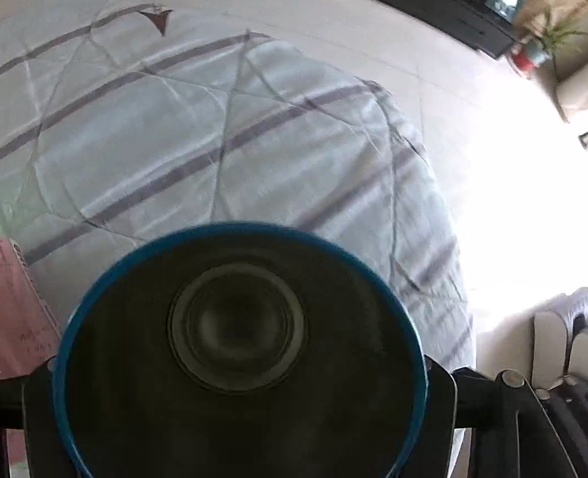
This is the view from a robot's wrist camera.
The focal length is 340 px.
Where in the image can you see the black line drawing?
No black line drawing in view, so I can't say.

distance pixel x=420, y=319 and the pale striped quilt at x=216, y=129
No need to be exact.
Approx. 7 inches.

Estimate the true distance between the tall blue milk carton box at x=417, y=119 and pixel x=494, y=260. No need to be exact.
No tall blue milk carton box in view, so I can't say.

